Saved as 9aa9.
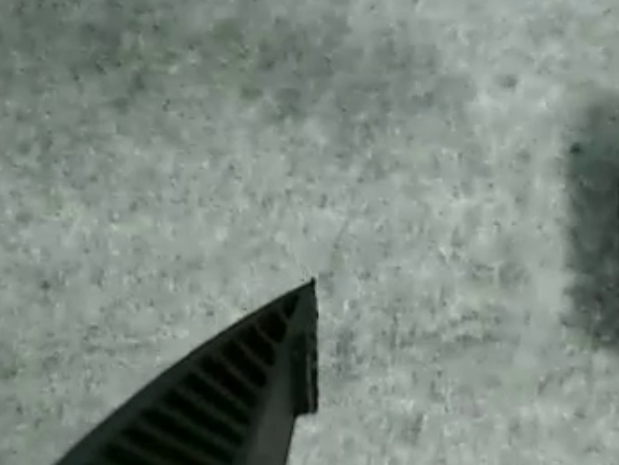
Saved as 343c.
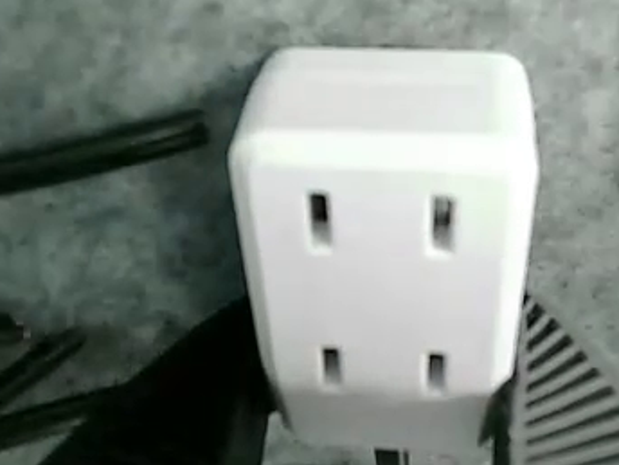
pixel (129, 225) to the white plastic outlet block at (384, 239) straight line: 36 millimetres
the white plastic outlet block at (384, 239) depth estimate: 89 millimetres
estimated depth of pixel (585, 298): 141 millimetres
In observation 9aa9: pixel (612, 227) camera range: 171 millimetres
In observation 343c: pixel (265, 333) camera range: 105 millimetres
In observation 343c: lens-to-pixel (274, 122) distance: 85 millimetres
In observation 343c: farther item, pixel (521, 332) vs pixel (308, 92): pixel (521, 332)
